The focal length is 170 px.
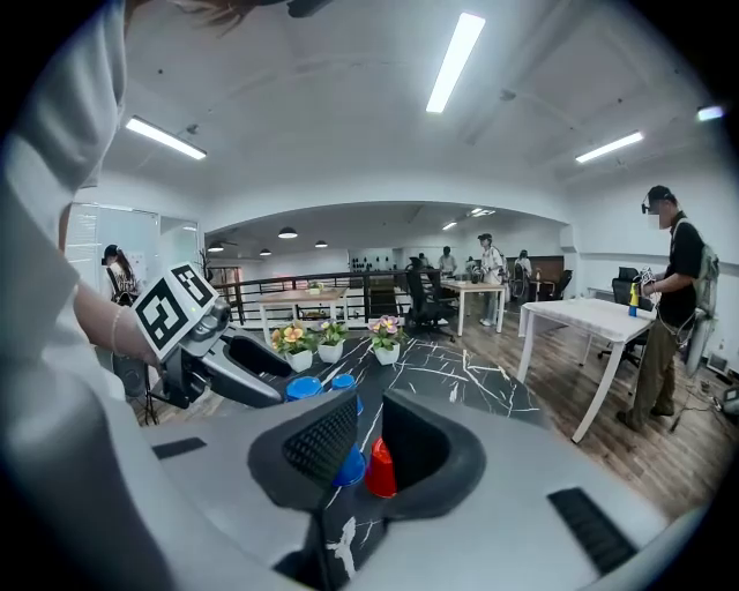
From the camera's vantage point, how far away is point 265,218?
2540 millimetres

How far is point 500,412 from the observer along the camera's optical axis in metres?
0.288

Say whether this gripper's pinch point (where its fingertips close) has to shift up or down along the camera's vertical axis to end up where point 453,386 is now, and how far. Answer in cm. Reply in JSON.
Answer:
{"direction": "down", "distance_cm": 16.3}

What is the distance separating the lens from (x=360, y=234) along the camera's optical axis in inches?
168.63

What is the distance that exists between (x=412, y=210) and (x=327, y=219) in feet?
7.123

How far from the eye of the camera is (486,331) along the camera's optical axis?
2.447 meters

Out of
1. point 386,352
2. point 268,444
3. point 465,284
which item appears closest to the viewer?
point 268,444

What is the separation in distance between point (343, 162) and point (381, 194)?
2.508 ft

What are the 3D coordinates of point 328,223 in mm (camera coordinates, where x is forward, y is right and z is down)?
(4010, -990, -1969)

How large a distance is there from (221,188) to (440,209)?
16.348 ft

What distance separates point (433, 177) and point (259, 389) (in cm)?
319.4

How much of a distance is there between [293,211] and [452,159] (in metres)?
2.697

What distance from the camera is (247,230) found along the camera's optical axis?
365.6cm

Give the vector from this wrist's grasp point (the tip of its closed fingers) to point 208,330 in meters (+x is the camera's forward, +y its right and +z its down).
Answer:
(0.044, -0.169, -0.023)

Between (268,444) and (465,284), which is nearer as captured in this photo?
(268,444)

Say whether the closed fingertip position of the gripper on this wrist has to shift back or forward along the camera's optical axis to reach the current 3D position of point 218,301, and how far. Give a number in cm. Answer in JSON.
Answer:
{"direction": "forward", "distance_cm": 7.2}

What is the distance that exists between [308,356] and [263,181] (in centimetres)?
312.6

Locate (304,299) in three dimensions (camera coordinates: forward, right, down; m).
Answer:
(1.889, -0.723, -0.044)

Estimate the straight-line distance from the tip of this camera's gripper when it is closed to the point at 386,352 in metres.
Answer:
0.429

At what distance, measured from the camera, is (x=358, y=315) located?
345.6 cm

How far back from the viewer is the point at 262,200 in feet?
7.738

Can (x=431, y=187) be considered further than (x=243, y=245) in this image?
No

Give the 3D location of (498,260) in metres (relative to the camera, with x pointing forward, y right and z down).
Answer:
(2.458, 2.134, -0.714)

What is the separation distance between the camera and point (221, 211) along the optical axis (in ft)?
7.792

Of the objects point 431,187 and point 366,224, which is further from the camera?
point 366,224

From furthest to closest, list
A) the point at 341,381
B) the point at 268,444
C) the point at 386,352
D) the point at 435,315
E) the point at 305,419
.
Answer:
the point at 435,315, the point at 386,352, the point at 341,381, the point at 305,419, the point at 268,444

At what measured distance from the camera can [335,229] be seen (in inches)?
162.26
